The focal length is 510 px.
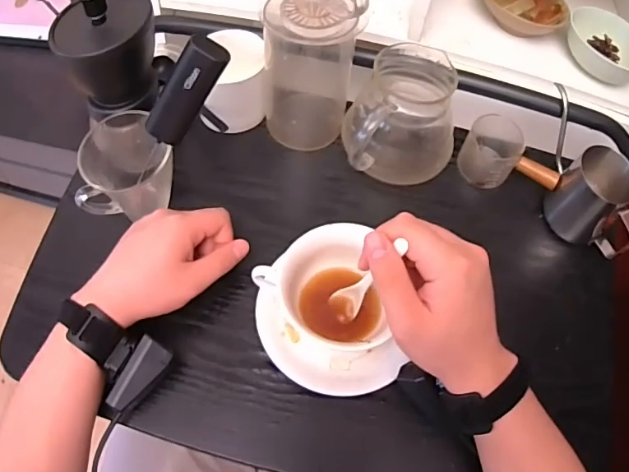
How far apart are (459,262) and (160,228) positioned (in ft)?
0.771

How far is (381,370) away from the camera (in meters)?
0.399

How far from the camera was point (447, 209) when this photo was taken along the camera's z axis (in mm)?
508

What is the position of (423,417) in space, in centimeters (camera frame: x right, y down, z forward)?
(8.8, 15.0, 39.0)

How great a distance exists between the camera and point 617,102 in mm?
569

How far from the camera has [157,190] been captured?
455 millimetres

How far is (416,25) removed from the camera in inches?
22.36

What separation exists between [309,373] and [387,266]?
0.445 feet

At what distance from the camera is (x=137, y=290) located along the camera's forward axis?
368 mm

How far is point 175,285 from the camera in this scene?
1.262ft

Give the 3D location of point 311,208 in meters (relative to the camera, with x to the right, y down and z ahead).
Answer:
(-0.003, -0.028, 0.515)

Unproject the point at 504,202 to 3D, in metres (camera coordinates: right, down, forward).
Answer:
(0.201, -0.035, 0.508)

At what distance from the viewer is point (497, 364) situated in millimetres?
327

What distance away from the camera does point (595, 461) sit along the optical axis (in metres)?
0.403
